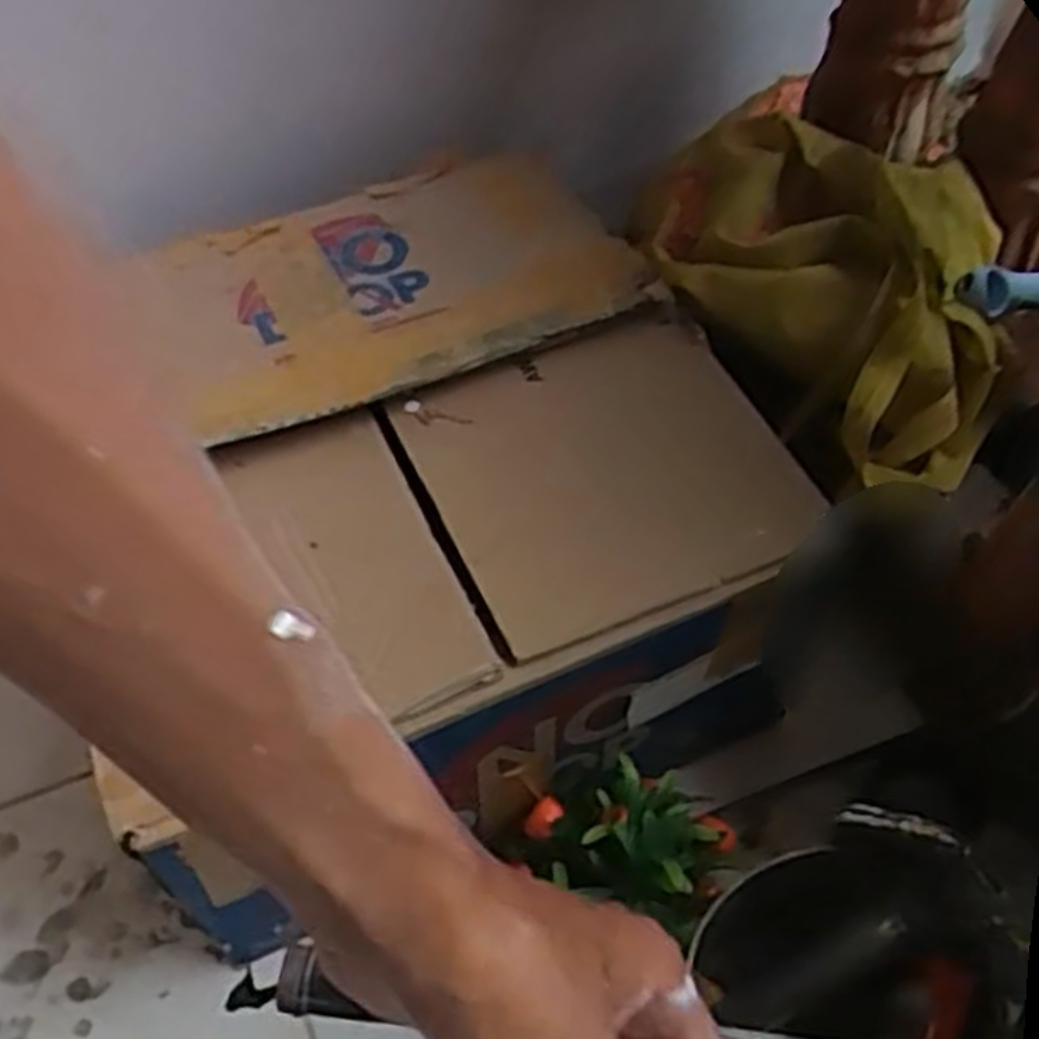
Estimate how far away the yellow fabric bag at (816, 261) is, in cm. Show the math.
Edges: (692, 140), (961, 482)
Physical size ≈ 29.4 cm
Size in pixels = √((961 − 692)² + (482 − 140)²) = 435 px
Focal length ≈ 1110 px
Depth = focal length × physical size / size in pixels = 1110 × 29.4 / 435 = 75.0 cm
